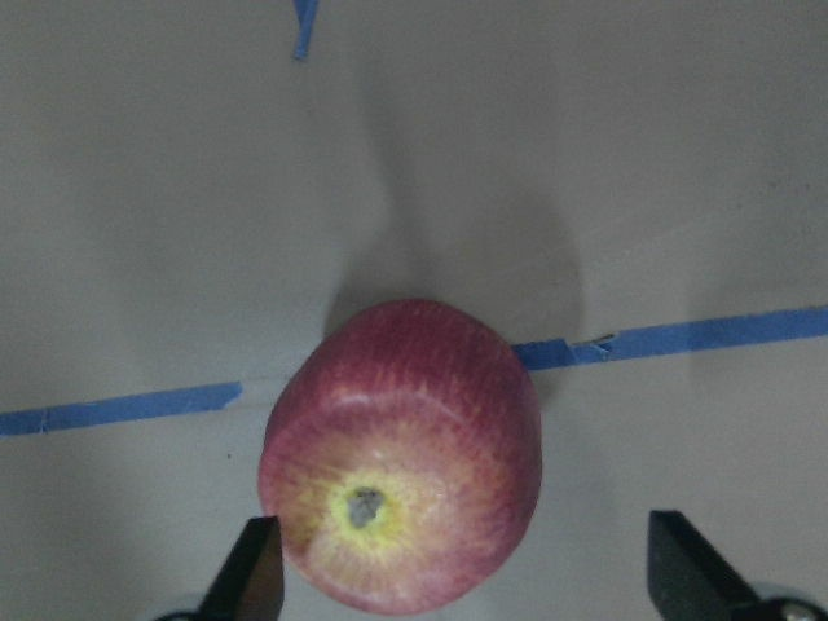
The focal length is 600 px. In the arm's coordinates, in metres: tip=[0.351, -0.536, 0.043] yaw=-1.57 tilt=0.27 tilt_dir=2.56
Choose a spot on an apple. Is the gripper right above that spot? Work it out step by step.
Apple: pixel (403, 454)
Where the gripper would land: (462, 531)
Gap right in the picture ≈ -0.012 m
Gap up in the picture ≈ 0.034 m
Picture right, in the arm's axes = (cos(yaw), sin(yaw)) = (cos(-1.57), sin(-1.57)) = (0.001, -1.000)
Picture up, in the arm's axes = (-sin(yaw), cos(yaw)) = (1.000, 0.001)
Move = gap right · picture right + gap up · picture up = -0.012 · (0.001, -1.000) + 0.034 · (1.000, 0.001) = (0.034, 0.012) m
New position = tip + move = (0.351, -0.536) + (0.034, 0.012) = (0.385, -0.524) m
Distance to move = √(0.034² + 0.012²) = 0.036 m
Lined up (within 0.02 m)? 0.036 ≥ 0.02, so no
